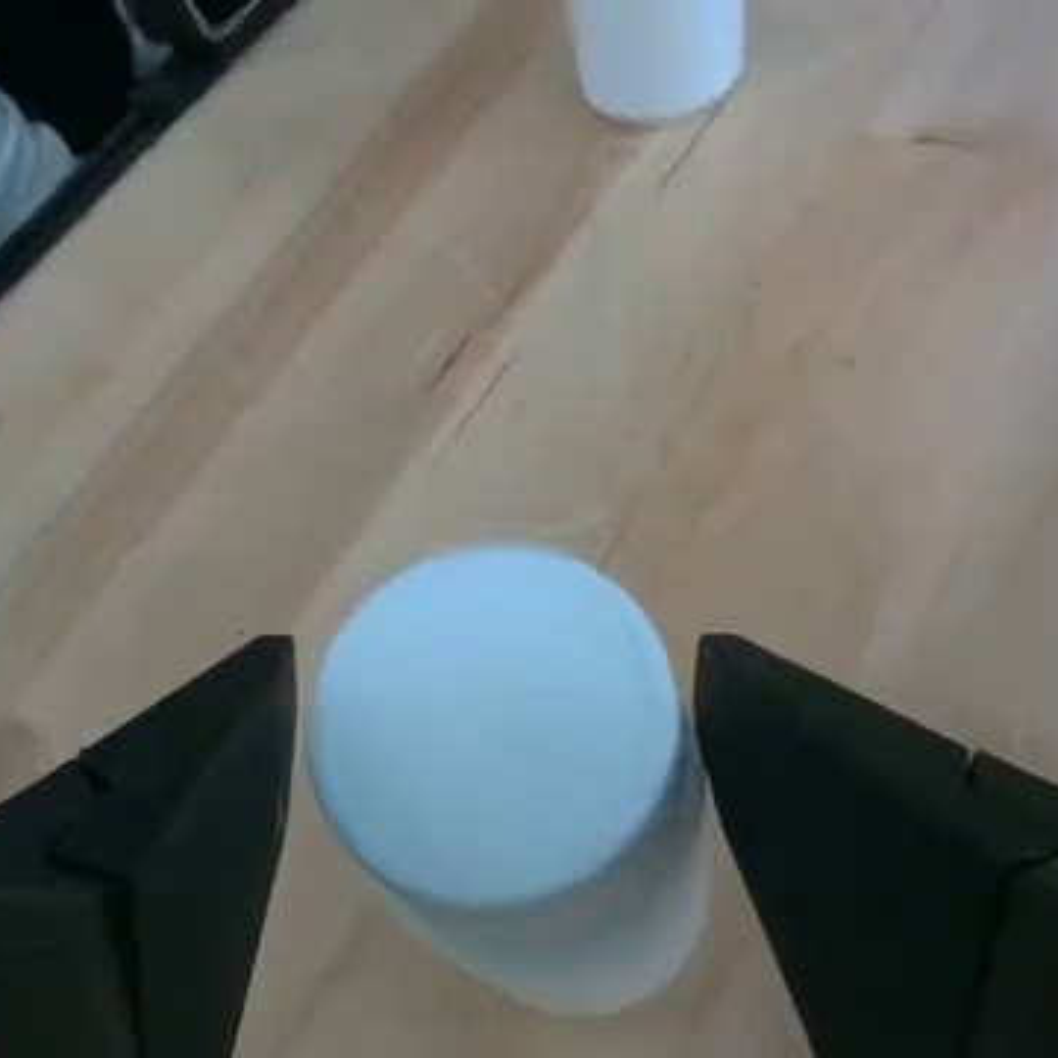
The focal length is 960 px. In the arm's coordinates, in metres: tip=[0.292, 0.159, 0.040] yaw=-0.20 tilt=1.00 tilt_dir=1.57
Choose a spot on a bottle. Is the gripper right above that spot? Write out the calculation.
Bottle: pixel (656, 45)
Going straight down, the gripper lands at: (520, 690)
Gap right in the picture ≈ 0.035 m
Gap up in the picture ≈ 0.169 m
Picture right, in the arm's axes = (cos(yaw), sin(yaw)) = (cos(-0.20), sin(-0.20)) = (0.980, -0.199)
Picture up, in the arm's axes = (-sin(yaw), cos(yaw)) = (0.199, 0.980)
Move = gap right × picture right + gap up × picture up = 0.035 × (0.980, -0.199) + 0.169 × (0.199, 0.980) = (0.068, 0.159) m
Goal = tip + move = (0.292, 0.159) + (0.068, 0.159) = (0.360, 0.318) m
Distance to move = √(0.068² + 0.159²) = 0.173 m
Lined up (within 0.02 m)? 0.173 ≥ 0.02, so no
